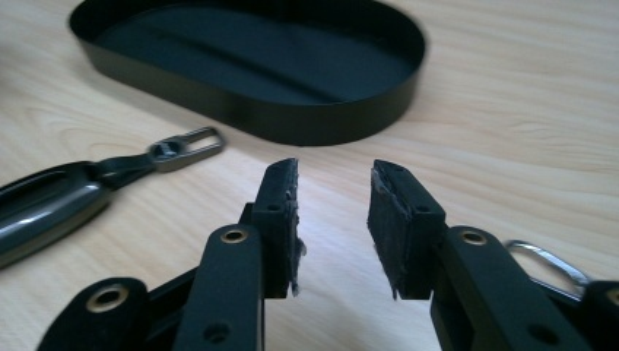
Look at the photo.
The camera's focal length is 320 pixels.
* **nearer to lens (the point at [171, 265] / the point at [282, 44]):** the point at [171, 265]
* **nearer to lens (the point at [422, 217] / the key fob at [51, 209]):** the point at [422, 217]
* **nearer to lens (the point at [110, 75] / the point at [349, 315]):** the point at [349, 315]
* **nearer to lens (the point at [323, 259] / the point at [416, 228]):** the point at [416, 228]
